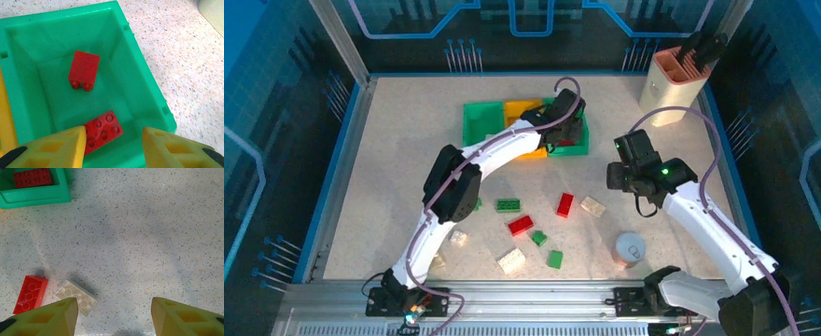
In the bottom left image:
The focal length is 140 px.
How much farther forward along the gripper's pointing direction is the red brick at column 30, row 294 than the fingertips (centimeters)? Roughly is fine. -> 10
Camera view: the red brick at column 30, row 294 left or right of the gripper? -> left
